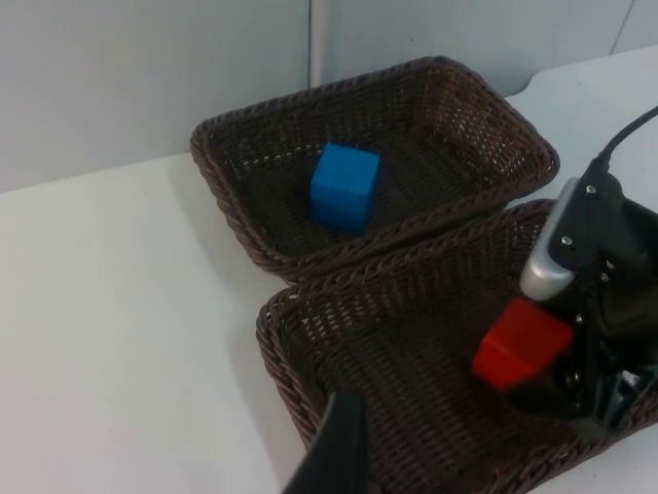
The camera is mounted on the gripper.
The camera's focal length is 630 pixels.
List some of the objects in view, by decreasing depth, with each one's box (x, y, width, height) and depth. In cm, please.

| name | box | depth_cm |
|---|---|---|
| brown wicker basket | [191, 58, 367, 223] | 64.0 |
| blue cube | [310, 144, 69, 88] | 52.8 |
| brown wicker basket | [257, 202, 355, 292] | 50.8 |

